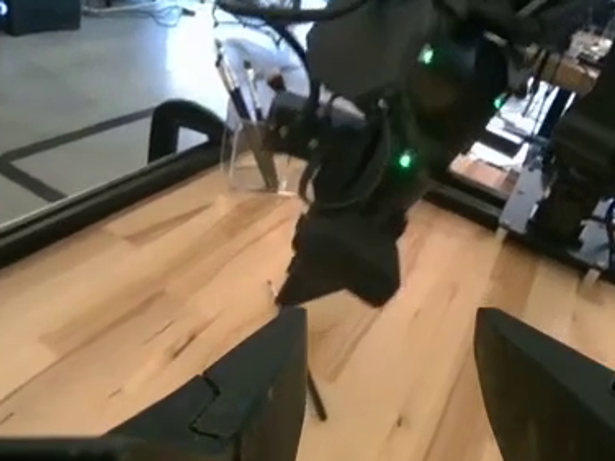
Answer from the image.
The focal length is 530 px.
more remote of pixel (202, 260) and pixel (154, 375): Pixel (202, 260).
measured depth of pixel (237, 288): 0.434 meters.
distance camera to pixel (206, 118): 0.595 meters.
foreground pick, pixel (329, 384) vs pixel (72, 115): Pixel (329, 384).
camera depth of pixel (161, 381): 0.345 meters.
